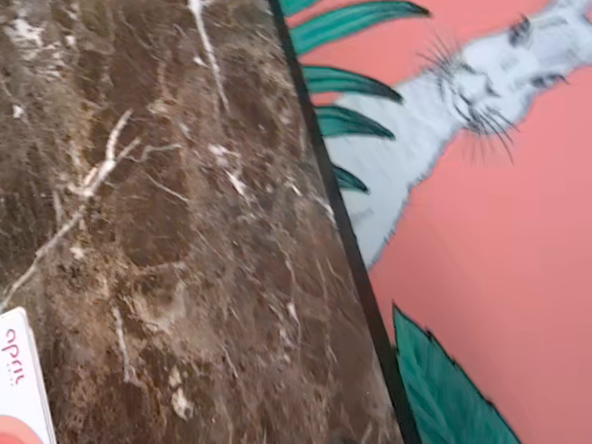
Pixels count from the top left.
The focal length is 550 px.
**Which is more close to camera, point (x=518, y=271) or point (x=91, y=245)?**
Point (x=91, y=245).

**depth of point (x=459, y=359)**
46.3 cm.

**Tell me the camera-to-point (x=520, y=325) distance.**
42.9 cm.

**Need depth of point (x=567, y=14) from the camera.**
38.9 cm.

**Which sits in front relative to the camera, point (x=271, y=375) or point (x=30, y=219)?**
Point (x=30, y=219).

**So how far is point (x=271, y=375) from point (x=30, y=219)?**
19.0 cm.

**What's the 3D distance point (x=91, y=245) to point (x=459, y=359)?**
28.0 cm.

